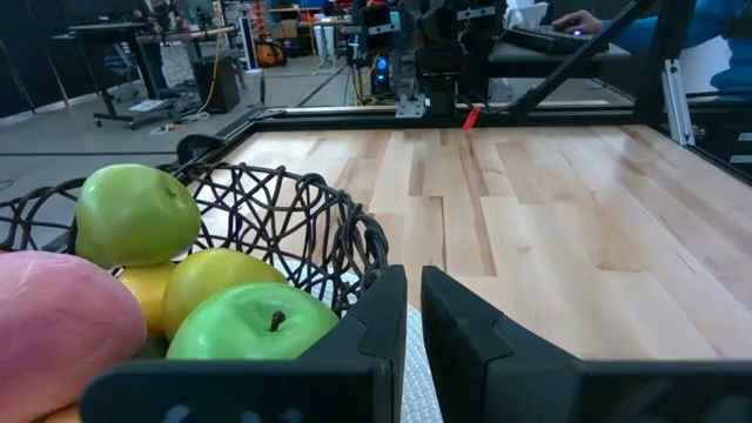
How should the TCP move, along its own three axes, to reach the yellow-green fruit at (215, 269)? 11.5 cm left / 6.0 cm down / 11.9 cm forward
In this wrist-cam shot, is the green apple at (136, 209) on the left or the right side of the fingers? left
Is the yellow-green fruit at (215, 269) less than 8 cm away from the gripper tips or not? no
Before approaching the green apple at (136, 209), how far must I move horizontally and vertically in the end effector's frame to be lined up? 17.9 cm left / 3.0 cm down
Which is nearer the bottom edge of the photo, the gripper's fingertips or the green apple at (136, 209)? the gripper's fingertips
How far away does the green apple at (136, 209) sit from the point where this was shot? ~26.2 cm
